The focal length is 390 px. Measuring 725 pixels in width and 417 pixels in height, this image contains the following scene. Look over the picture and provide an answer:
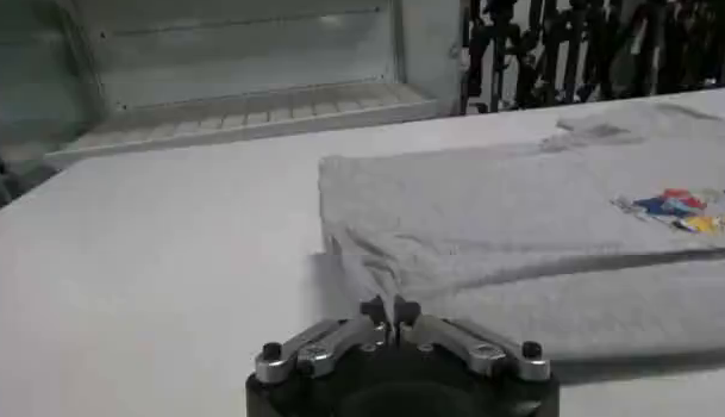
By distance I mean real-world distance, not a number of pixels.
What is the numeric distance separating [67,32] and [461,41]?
1.035 m

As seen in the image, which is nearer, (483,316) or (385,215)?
(483,316)

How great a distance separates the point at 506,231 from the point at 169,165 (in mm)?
450

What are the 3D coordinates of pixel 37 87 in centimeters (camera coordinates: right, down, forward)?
(-75.0, -27.8, 90.7)

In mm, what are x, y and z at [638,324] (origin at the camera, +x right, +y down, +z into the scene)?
(145, 61, 203)

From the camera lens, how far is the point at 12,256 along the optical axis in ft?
1.145

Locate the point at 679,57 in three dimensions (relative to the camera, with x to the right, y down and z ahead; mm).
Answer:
(981, -466, 1206)

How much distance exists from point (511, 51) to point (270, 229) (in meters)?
0.935

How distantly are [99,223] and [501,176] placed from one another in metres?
0.404

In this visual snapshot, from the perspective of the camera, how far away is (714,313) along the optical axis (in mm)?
207

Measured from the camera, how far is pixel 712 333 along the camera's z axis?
19.8 centimetres

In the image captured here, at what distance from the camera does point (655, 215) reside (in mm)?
304

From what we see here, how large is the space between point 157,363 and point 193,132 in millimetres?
791

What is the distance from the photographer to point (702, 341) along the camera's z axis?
0.642 feet

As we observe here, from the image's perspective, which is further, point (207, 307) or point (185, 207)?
point (185, 207)

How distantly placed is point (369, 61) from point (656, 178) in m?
1.048

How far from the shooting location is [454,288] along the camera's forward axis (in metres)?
0.239

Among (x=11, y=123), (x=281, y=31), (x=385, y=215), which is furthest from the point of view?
(x=281, y=31)

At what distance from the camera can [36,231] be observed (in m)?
0.387

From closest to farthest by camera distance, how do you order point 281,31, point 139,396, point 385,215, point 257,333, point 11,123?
1. point 139,396
2. point 257,333
3. point 385,215
4. point 11,123
5. point 281,31

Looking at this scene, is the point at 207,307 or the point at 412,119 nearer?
the point at 207,307

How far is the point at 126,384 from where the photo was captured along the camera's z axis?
0.217m

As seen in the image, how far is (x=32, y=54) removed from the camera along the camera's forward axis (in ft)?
3.011
